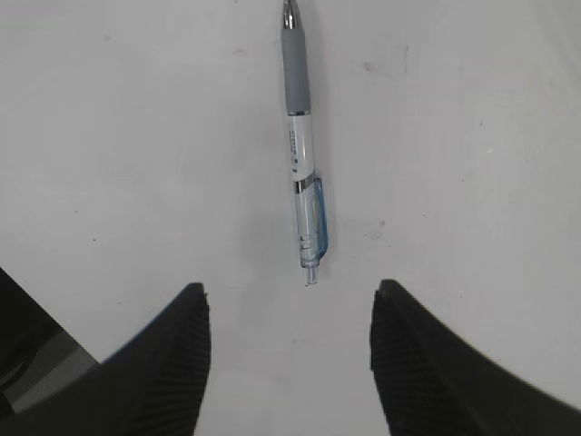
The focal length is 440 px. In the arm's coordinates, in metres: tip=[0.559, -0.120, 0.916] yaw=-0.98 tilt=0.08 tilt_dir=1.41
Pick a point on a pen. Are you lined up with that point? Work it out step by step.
Pen: at (310, 204)
Spot straight below the gripper: (297, 169)
Offset right in the picture ≈ 0.007 m
Offset up in the picture ≈ -0.018 m
Picture right, in the arm's axes = (cos(yaw), sin(yaw)) = (cos(-0.98), sin(-0.98)) = (0.557, -0.830)
Picture up, in the arm's axes = (-sin(yaw), cos(yaw)) = (0.830, 0.557)
Move = offset right × picture right + offset up × picture up = 0.007 × (0.557, -0.830) + (-0.018) × (0.830, 0.557) = (-0.011, -0.016) m
Target = tip + move = (0.559, -0.120) + (-0.011, -0.016) = (0.548, -0.136) m
Length of the move = √((-0.011)² + (-0.016)²) = 0.019 m
Lined up (within 0.02 m)? 0.019 < 0.02, so yes
